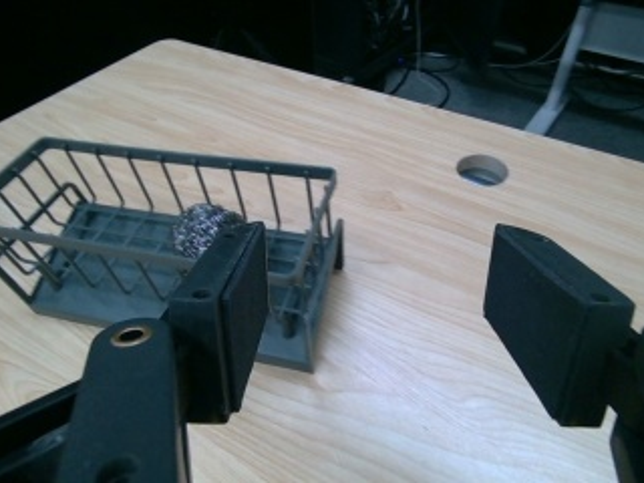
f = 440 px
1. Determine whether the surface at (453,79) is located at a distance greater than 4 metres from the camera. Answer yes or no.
no
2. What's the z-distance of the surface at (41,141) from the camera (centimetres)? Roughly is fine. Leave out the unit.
33
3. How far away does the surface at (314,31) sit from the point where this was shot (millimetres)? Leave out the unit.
1623
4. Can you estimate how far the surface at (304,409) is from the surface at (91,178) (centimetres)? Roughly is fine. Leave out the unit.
34
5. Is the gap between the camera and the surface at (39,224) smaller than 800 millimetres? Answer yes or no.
yes
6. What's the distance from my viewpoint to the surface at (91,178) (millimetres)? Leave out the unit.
468
